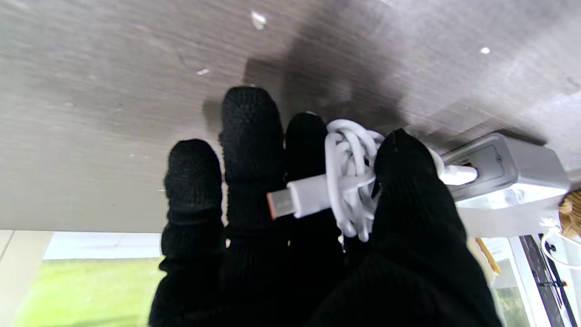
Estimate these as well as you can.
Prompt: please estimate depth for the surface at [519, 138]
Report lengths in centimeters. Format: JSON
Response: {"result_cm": 12.8}

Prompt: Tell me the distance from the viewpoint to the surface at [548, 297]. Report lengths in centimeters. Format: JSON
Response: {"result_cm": 96.7}

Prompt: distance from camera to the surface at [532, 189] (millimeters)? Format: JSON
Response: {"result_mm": 121}

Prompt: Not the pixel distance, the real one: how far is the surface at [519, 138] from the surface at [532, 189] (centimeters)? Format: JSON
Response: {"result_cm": 2.7}

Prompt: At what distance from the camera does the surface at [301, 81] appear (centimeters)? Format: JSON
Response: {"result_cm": 8.0}

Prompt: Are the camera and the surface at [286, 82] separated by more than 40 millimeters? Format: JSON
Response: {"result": true}

